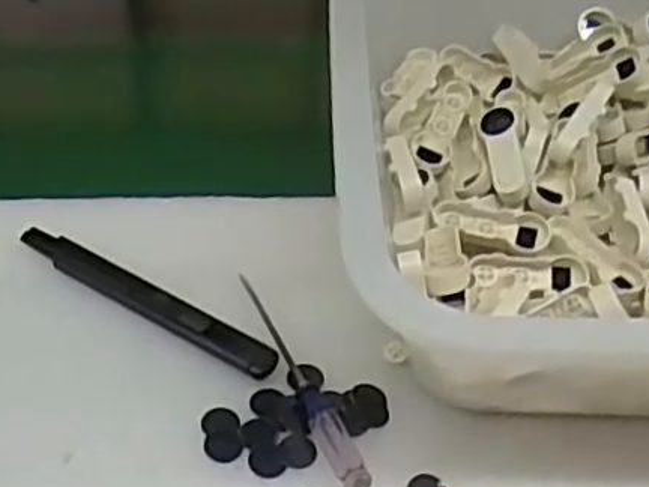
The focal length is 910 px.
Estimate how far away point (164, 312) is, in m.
0.40
